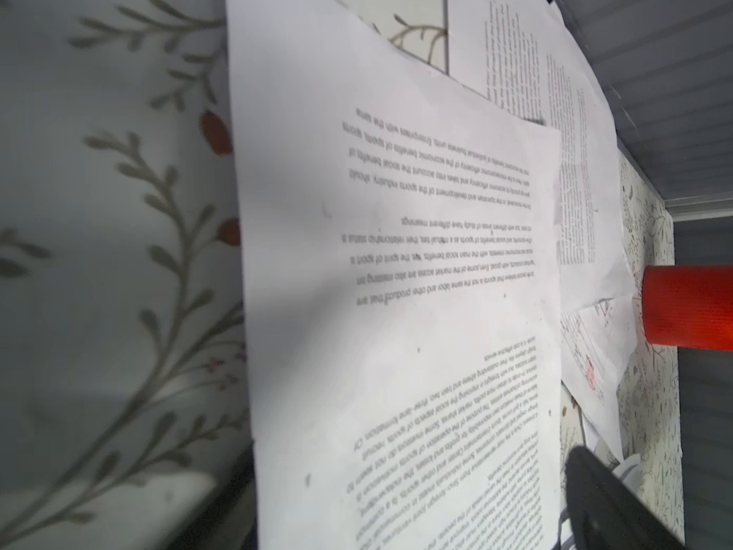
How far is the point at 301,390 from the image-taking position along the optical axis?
0.110 meters

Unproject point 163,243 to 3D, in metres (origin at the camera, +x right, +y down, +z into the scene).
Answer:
(-0.045, -0.007, 0.089)

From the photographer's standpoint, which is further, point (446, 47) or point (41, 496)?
point (446, 47)

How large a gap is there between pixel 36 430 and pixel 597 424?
1.136 ft

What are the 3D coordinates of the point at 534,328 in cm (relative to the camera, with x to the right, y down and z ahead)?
(10.4, 3.1, 20.6)

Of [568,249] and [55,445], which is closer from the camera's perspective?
[55,445]

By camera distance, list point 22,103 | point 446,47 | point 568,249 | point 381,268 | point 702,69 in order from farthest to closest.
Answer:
point 702,69 > point 568,249 > point 446,47 > point 381,268 > point 22,103

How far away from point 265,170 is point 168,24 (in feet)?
0.117

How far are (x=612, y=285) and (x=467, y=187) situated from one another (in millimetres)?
252

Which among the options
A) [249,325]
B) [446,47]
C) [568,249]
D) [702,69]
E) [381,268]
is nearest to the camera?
[249,325]

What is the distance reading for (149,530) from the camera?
0.087 metres

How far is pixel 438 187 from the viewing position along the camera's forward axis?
0.486 ft

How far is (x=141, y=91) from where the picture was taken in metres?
0.087

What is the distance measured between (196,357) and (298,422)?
0.112ft

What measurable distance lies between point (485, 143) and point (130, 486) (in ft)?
0.575

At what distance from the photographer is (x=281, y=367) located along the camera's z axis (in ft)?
0.349

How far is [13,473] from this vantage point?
0.075 meters

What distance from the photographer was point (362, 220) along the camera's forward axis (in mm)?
123

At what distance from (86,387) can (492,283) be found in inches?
6.03

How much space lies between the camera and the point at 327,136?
116mm

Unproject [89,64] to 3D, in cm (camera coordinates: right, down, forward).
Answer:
(-5.5, -4.0, 8.1)

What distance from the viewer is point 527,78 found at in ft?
0.678
